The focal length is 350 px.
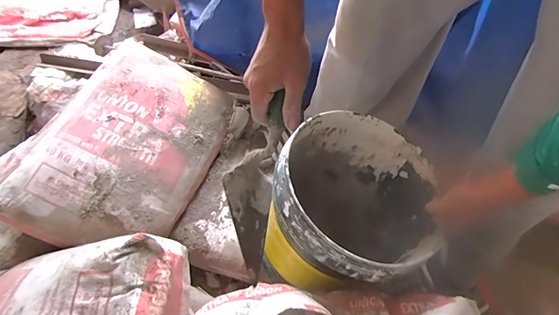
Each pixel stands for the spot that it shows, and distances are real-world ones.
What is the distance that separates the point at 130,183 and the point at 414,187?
0.624 metres

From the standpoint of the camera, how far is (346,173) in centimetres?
81.7

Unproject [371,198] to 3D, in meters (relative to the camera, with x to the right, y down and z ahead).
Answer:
(0.210, 0.094, 0.799)

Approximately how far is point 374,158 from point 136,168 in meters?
0.549

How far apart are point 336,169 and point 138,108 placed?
527 mm

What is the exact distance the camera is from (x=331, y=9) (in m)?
0.889

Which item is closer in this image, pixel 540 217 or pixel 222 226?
pixel 540 217

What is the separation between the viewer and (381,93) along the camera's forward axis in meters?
0.804

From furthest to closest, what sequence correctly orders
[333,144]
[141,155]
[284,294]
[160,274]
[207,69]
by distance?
[207,69]
[141,155]
[333,144]
[160,274]
[284,294]

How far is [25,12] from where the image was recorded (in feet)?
5.773

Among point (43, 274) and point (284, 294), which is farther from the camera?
point (43, 274)

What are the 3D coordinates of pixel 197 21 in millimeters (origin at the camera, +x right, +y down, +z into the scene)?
(-247, -410, 1042)

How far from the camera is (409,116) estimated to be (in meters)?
0.854

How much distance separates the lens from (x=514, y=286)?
2.907ft

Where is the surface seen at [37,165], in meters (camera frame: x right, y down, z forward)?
(-0.552, 0.018, 0.788)

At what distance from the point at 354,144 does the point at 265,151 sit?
1.071 ft

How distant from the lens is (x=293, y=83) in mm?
440

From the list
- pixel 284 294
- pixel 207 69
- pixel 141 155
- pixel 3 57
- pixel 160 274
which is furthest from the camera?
pixel 3 57

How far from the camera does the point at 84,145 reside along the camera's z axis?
2.708 feet

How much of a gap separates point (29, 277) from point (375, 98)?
805 millimetres

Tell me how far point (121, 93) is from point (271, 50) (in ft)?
2.041

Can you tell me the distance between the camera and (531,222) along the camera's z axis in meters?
0.641
